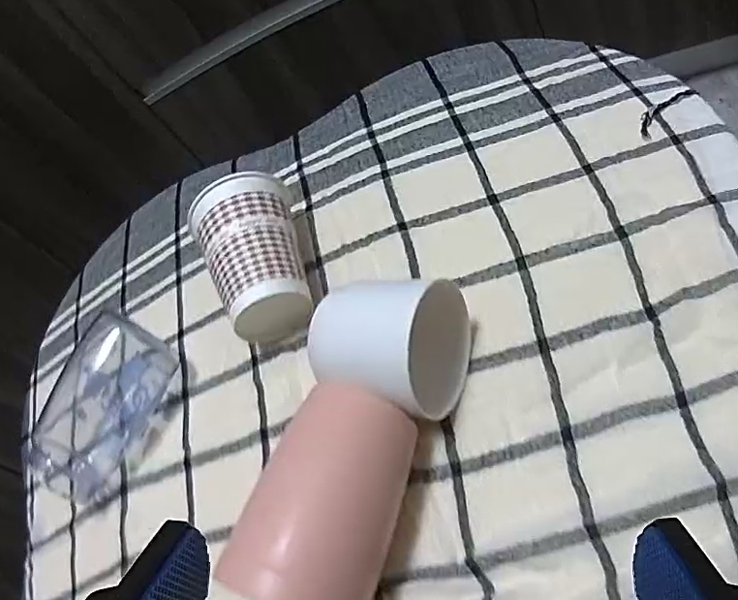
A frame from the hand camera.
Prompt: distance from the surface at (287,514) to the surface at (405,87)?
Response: About 349 millimeters.

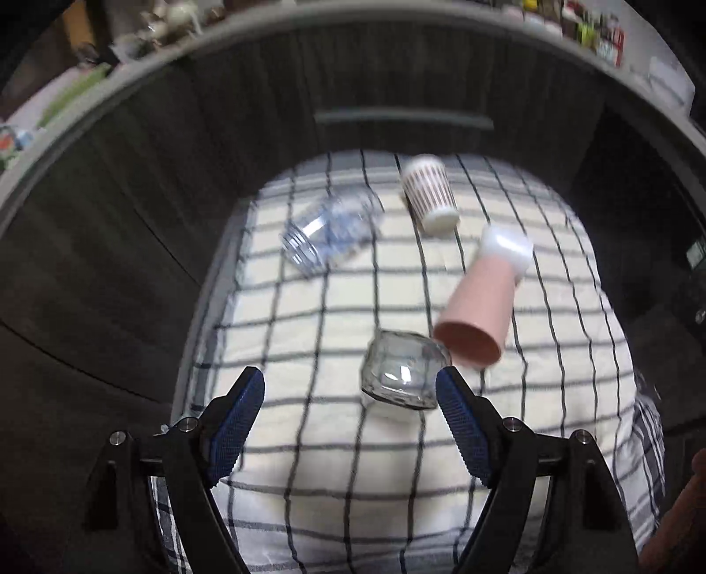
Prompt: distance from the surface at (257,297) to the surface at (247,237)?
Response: About 113 millimeters.

